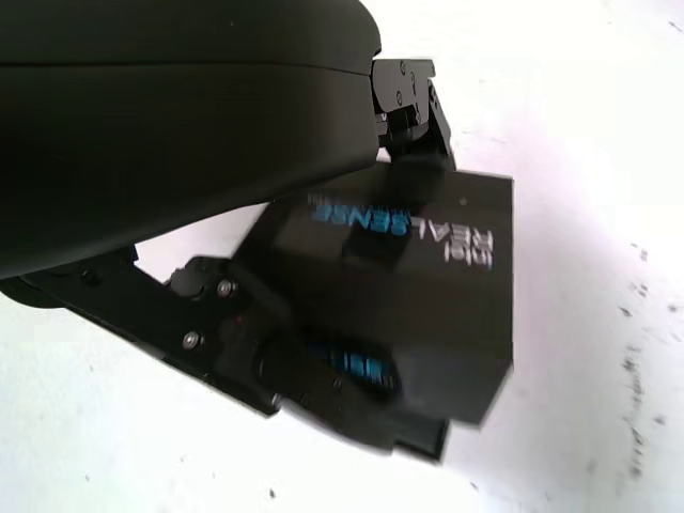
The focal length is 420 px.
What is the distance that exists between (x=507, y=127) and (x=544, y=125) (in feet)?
0.083

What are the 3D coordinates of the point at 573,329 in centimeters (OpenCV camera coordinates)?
(12.6, 4.2, 22.6)

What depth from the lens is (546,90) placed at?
0.271 meters

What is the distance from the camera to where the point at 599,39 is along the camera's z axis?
285mm

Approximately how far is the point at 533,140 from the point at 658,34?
5.24 inches

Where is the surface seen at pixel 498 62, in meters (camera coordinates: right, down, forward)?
(0.105, -0.126, 0.277)

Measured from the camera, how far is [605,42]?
0.932ft

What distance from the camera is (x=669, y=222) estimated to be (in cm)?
25.0

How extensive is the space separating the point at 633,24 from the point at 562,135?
11.0cm

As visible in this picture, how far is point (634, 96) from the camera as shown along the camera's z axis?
0.275 m

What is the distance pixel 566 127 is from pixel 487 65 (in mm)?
65

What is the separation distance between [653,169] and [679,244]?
50 mm

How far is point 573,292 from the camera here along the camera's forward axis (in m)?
0.232

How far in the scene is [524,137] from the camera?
10.23 inches

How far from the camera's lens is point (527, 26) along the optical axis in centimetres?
28.7

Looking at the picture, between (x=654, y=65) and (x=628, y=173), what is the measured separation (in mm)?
88

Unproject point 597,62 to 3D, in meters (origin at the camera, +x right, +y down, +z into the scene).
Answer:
(0.173, -0.127, 0.279)

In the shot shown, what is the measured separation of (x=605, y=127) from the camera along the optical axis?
0.267 meters
